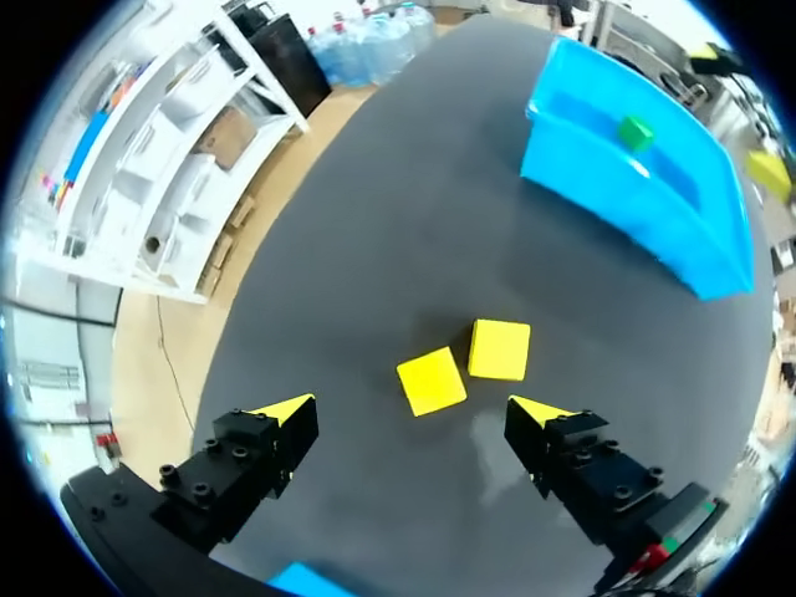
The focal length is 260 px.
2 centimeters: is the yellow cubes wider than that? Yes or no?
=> yes
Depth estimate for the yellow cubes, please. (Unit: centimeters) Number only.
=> 13.6
